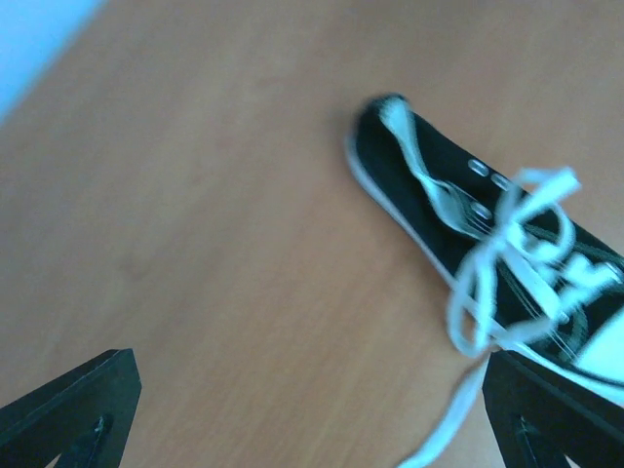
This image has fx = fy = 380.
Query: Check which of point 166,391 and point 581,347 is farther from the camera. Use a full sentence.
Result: Of point 166,391 and point 581,347, the one farther from the camera is point 166,391.
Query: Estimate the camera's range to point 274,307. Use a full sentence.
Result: The camera is separated from point 274,307 by 28.0 centimeters.
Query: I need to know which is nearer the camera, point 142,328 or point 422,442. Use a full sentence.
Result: Looking at point 142,328 and point 422,442, what sits nearer the lens is point 422,442.
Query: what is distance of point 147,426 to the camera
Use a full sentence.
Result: The camera sees point 147,426 at a depth of 26.7 centimeters.
